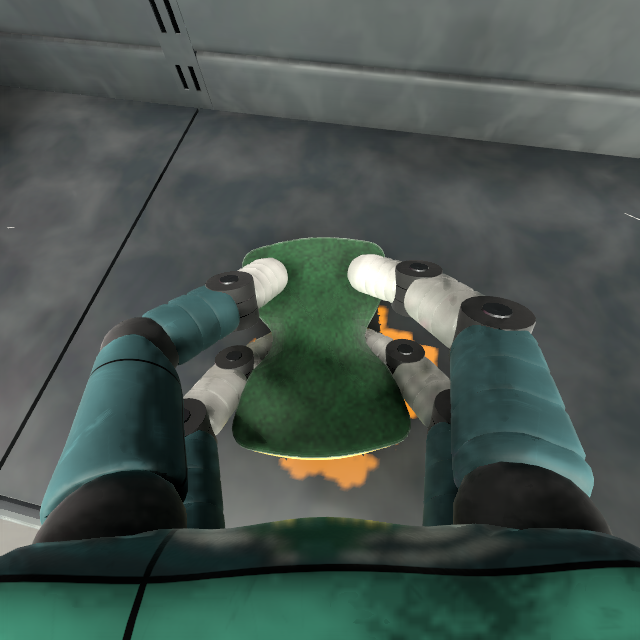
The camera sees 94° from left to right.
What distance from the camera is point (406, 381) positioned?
11.5 centimetres

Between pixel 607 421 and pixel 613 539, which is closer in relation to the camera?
pixel 613 539

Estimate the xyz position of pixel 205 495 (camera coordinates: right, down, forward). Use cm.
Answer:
(-3.0, 4.6, 7.9)

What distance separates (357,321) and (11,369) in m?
0.180

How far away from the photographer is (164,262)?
0.585ft

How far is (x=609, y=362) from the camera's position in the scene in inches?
5.85

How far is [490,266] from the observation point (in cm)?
17.1

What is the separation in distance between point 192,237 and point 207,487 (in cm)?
15.0

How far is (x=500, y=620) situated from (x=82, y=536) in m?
0.046

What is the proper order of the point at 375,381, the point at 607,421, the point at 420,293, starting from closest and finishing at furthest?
the point at 420,293 < the point at 375,381 < the point at 607,421

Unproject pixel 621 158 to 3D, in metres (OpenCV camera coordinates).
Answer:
(0.203, -0.109, 0.201)

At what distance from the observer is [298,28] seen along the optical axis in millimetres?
176

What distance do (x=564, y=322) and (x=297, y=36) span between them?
22.4 centimetres

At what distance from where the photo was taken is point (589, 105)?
0.593 feet

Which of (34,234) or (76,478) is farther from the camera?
(34,234)

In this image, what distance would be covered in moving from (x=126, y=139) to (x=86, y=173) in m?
0.039

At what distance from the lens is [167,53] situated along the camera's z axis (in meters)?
0.203

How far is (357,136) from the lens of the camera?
216mm

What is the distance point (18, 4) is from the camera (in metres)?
0.195

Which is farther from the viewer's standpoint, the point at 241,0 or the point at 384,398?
the point at 241,0

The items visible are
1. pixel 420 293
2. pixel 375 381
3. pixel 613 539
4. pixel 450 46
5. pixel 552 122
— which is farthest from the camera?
pixel 552 122

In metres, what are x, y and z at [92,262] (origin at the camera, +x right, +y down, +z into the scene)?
(-0.137, -0.035, 0.180)

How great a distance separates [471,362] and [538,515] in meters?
0.032
